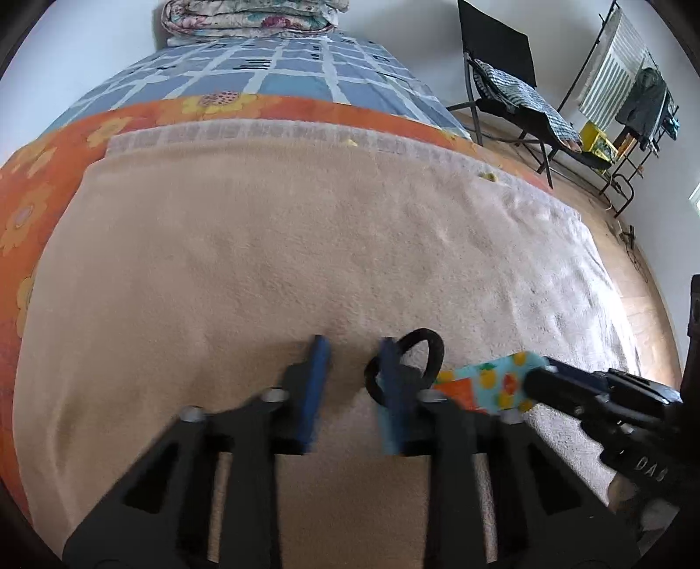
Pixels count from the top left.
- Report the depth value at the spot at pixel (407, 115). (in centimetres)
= 39.2
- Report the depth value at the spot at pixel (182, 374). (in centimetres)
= 9.9
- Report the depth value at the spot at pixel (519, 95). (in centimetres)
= 73.6
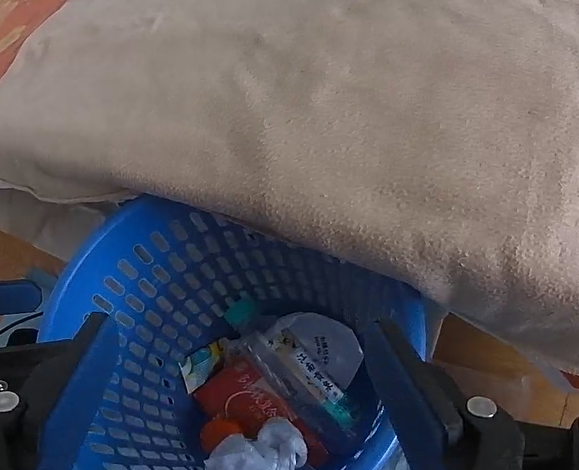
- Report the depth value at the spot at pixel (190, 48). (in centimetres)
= 27.6
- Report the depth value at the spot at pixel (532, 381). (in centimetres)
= 38.7
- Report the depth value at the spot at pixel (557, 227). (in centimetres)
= 16.6
